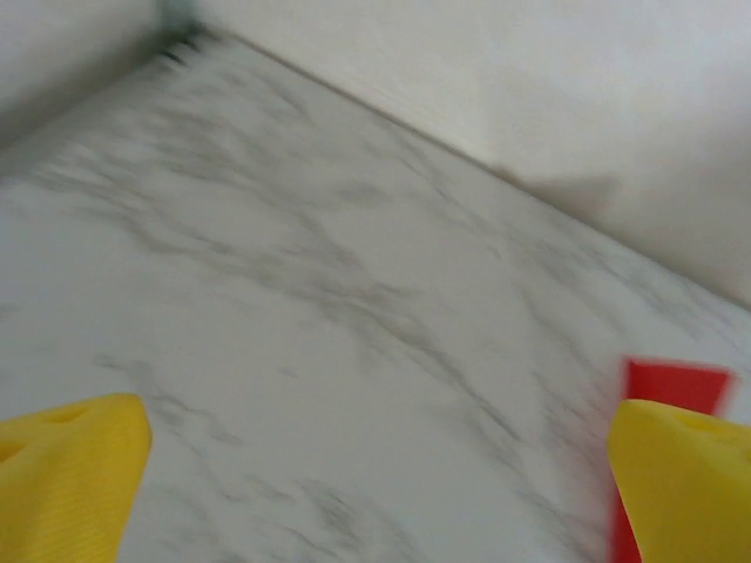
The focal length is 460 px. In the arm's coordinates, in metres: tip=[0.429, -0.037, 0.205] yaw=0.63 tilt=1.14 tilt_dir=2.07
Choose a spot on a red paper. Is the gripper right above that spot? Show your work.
Red paper: at (687, 386)
Going straight down, the gripper lands at: (284, 527)
Offset right in the image ≈ 0.248 m
Offset up in the image ≈ 0.087 m
Image right, in the arm's axes = (cos(yaw), sin(yaw)) = (cos(0.63), sin(0.63)) = (0.808, 0.589)
Image up, in the arm's axes = (-sin(yaw), cos(yaw)) = (-0.589, 0.808)
Move = offset right × image right + offset up × image up = 0.248 × (0.808, 0.589) + 0.087 × (-0.589, 0.808) = (0.149, 0.216) m
New position = tip + move = (0.429, -0.037) + (0.149, 0.216) = (0.578, 0.179) m
Distance to move = √(0.149² + 0.216²) = 0.262 m
Lined up (within 0.02 m)? 0.262 ≥ 0.02, so no
